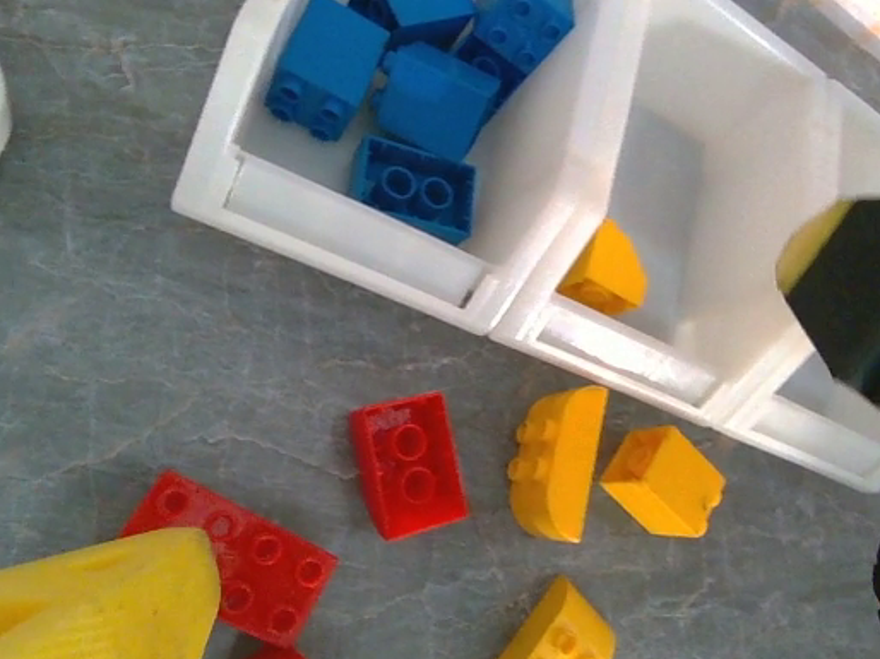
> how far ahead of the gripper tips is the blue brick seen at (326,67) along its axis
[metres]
0.194 metres
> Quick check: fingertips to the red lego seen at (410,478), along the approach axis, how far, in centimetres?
12.3 centimetres
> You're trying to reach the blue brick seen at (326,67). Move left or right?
left
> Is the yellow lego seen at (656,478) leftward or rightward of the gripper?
right
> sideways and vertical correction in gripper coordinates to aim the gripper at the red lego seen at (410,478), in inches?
left: 1.9 inches; down: 3.5 inches
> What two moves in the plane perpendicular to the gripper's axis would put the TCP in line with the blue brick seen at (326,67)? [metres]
left: 0.081 metres; up: 0.044 metres
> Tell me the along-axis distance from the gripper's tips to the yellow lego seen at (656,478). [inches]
6.2 inches
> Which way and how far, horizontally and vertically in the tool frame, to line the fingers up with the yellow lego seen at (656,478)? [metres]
right: 0.049 metres; down: 0.117 metres
